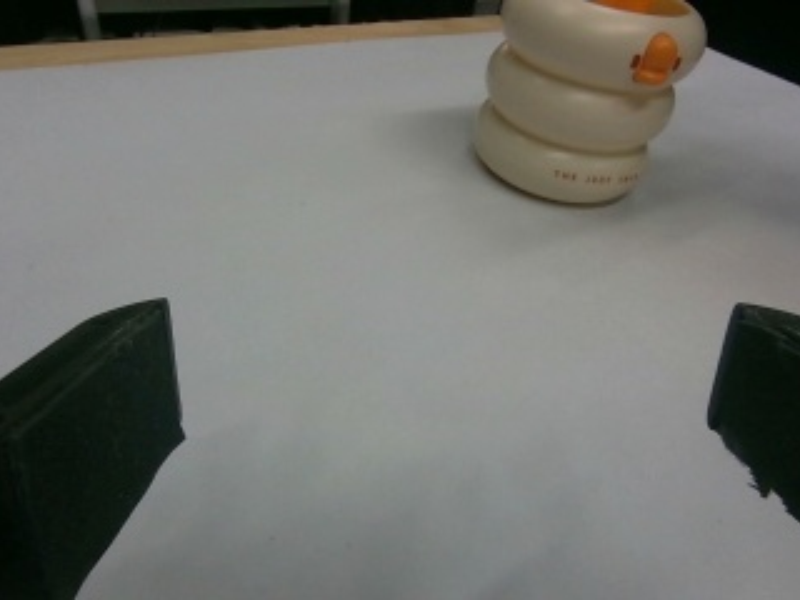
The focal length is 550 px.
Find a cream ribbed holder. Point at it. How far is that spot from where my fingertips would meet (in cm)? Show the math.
Where the fingertips would meet: at (438, 336), depth ≈ 11.4 cm
Cream ribbed holder: at (588, 61), depth ≈ 25.1 cm
Ahead = object depth − fingertip depth = 25.1 − 11.4 = 13.7 cm
Right of the fingertips ≈ 8.2 cm
Down from the fingertips ≈ -11.9 cm
Total distance = √(ahead² + right² + down²) = √(13.7² + 8.2² + (-11.9)²) = 19.9 cm
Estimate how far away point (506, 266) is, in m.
0.258
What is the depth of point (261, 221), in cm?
25.7
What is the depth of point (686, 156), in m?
0.379
